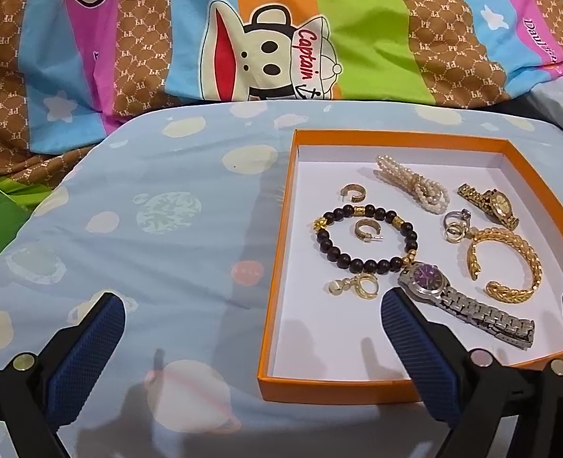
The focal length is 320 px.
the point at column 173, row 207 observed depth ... 24 cm
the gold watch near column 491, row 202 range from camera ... 21 cm
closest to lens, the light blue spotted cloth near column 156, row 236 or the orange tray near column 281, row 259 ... The orange tray
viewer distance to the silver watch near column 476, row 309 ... 15 cm
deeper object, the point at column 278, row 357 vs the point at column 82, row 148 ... The point at column 82, row 148
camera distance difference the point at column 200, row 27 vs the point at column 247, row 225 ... 19 cm
